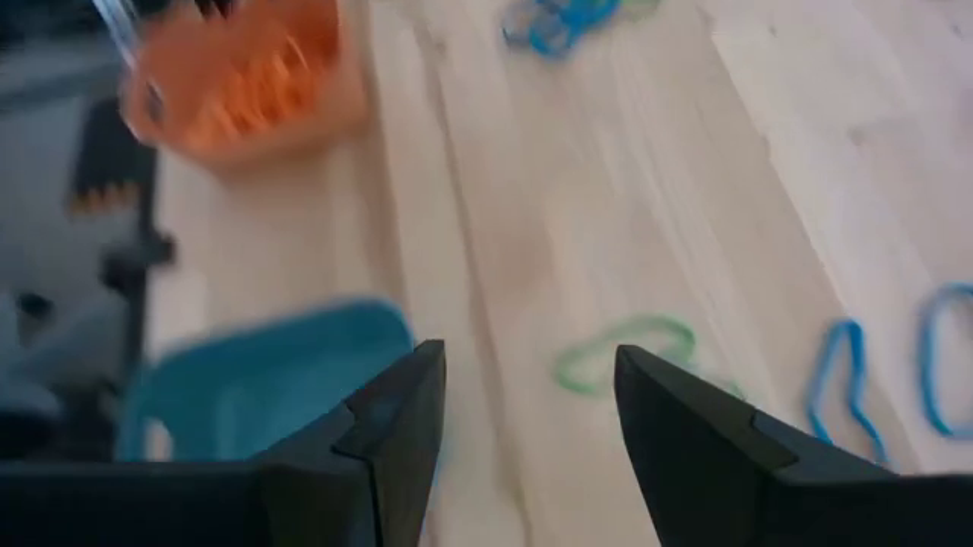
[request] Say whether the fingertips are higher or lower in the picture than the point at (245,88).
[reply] Lower.
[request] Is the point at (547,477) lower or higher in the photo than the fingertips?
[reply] Lower.
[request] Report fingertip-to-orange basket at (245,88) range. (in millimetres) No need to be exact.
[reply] 352 millimeters.
